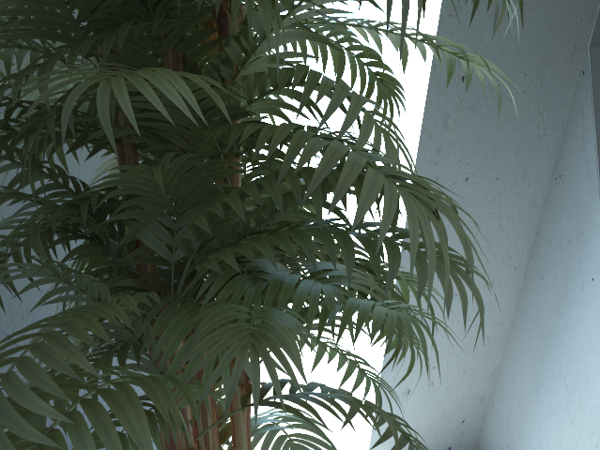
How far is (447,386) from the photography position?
9.45 feet

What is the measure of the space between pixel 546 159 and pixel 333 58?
1259 millimetres

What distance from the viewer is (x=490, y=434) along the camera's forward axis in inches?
118

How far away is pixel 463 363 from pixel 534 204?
64 centimetres

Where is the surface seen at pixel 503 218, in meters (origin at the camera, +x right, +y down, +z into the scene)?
(0.62, -0.02, 2.52)

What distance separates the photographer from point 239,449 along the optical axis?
43.2 inches

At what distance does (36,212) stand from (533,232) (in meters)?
1.88

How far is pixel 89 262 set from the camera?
1300mm

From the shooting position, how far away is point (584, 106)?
2285 millimetres

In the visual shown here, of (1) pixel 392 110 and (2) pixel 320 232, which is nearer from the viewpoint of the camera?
(2) pixel 320 232

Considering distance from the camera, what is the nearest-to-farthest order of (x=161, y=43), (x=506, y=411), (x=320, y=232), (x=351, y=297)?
(x=320, y=232)
(x=351, y=297)
(x=161, y=43)
(x=506, y=411)

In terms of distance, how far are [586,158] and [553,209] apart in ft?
0.75

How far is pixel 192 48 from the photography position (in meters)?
1.12

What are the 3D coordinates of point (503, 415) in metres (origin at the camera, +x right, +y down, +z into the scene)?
(0.71, 0.67, 2.87)

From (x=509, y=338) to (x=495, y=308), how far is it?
0.15 m

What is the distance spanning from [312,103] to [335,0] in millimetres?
132

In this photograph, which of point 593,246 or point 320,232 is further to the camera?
point 593,246

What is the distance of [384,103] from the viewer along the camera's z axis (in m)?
1.37

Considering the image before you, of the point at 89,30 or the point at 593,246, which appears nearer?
the point at 89,30

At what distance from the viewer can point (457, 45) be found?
1.26 m

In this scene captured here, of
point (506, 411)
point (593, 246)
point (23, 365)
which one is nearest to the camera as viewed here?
point (23, 365)

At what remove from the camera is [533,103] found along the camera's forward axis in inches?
91.4

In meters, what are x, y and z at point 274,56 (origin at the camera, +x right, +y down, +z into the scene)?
(-0.03, -0.22, 1.12)
